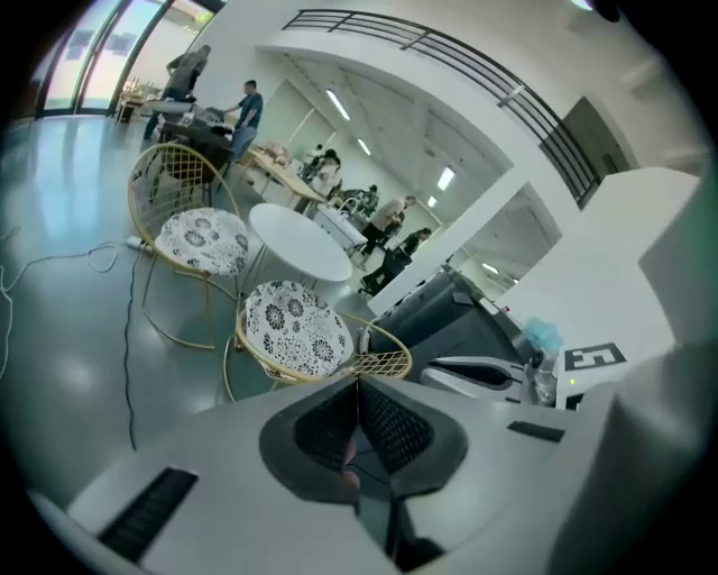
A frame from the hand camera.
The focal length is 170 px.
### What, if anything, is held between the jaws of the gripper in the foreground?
Nothing appears to be held

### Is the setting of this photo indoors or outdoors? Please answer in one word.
Indoors

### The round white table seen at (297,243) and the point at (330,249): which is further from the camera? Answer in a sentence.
Given the round white table seen at (297,243) and the point at (330,249), the farther one from the lens is the point at (330,249).

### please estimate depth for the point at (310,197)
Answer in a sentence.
Relative to the camera, the point at (310,197) sits at a depth of 2.015 metres.

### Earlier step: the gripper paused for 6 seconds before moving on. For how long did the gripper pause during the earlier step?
6 seconds

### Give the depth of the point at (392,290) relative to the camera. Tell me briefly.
The point at (392,290) sits 2.197 metres from the camera.

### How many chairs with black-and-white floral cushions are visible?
Two chairs

